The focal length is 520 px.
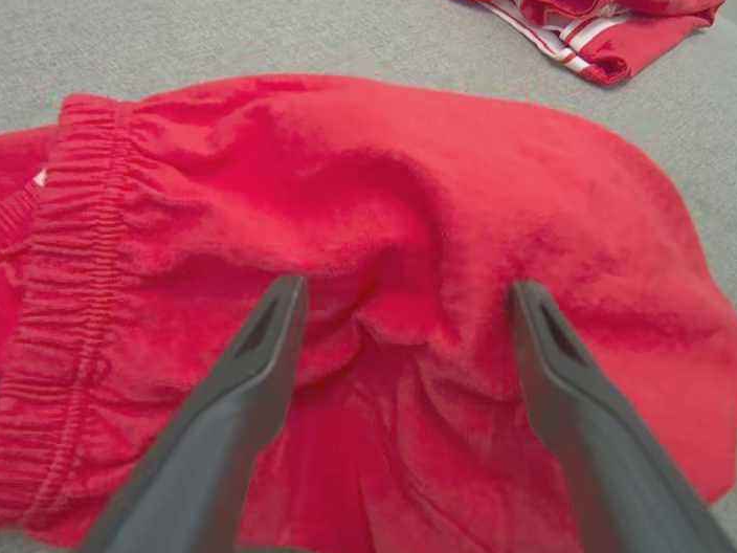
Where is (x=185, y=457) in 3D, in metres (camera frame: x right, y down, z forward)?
(-0.023, 0.023, 0.067)

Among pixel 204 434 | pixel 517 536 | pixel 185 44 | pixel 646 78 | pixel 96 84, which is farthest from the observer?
pixel 646 78

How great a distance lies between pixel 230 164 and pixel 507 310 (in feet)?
0.242

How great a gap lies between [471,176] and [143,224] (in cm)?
7.4

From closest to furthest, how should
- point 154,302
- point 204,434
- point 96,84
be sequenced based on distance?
point 204,434 → point 154,302 → point 96,84

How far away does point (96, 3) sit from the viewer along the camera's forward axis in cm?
25.9

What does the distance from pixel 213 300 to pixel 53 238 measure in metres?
0.037

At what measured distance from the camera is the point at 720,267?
226 millimetres

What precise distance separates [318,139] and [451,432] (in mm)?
69

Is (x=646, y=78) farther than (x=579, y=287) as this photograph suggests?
Yes

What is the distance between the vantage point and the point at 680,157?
26.9 centimetres

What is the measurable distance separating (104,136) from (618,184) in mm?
125

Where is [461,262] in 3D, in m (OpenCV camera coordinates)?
(0.018, -0.003, 0.099)

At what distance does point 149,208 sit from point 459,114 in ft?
0.251

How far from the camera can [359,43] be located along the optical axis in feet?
0.883

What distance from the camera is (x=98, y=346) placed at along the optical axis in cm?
11.6

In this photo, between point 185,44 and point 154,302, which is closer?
point 154,302

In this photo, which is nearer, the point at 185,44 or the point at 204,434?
the point at 204,434

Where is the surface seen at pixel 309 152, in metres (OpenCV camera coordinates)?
(-0.013, -0.028, 0.115)

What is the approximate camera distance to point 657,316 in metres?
0.110

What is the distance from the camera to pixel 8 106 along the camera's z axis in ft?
0.652

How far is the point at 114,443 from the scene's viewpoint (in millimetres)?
116

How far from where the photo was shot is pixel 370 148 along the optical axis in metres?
0.109
